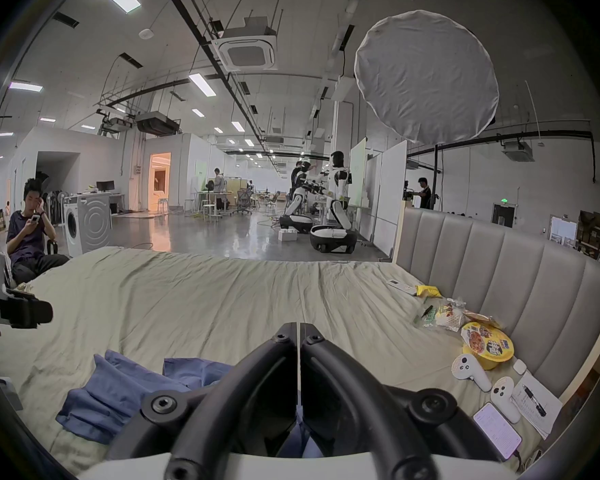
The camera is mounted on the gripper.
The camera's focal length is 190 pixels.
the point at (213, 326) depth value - 448mm.
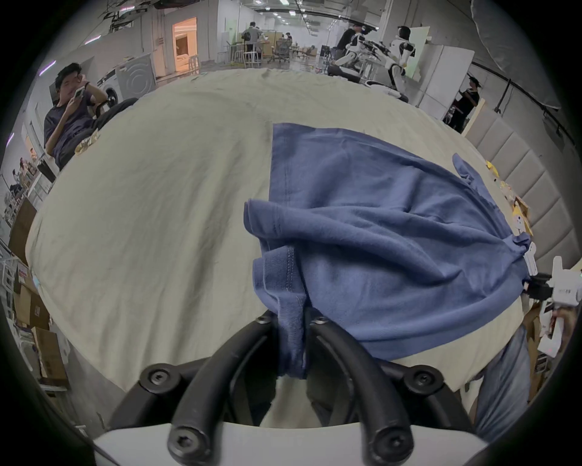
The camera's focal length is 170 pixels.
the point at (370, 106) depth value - 389mm.
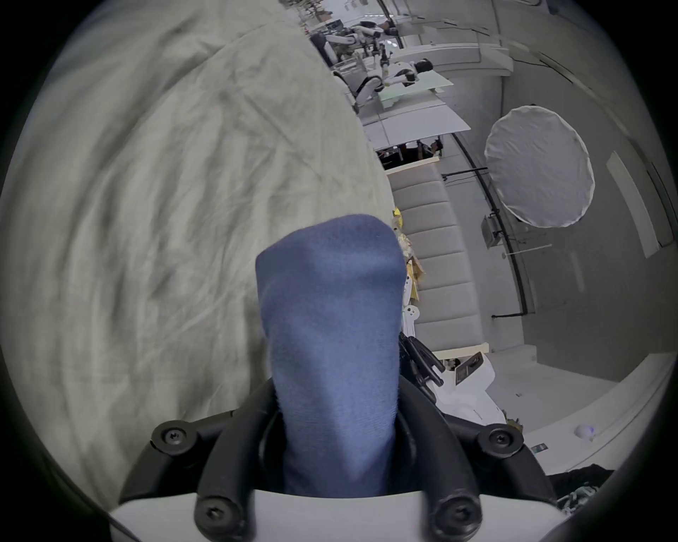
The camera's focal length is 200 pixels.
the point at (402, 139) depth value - 2334mm.
